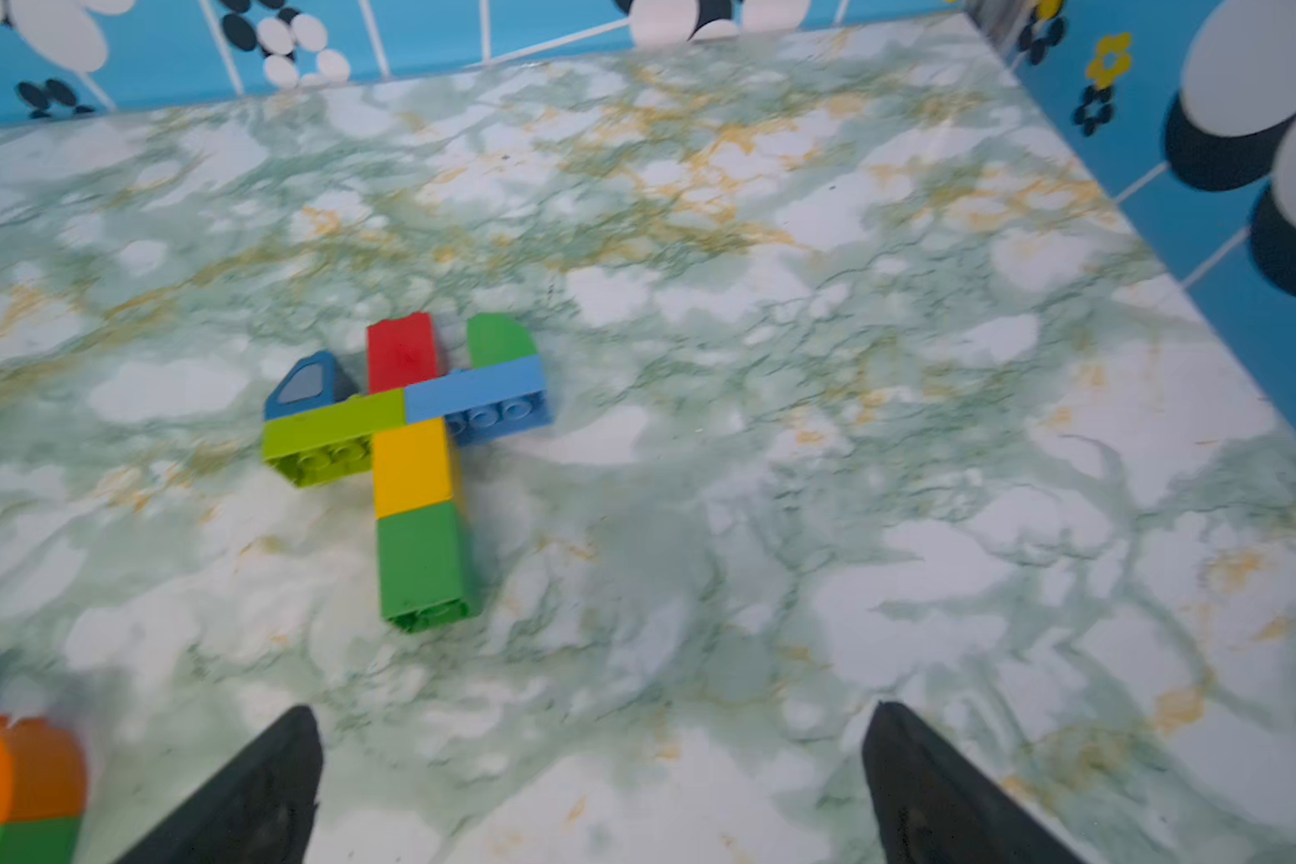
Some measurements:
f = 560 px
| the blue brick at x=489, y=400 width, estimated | 3.7 cm |
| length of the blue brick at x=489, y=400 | 6.3 cm |
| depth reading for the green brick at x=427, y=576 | 21.3 cm |
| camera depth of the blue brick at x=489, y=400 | 25.1 cm |
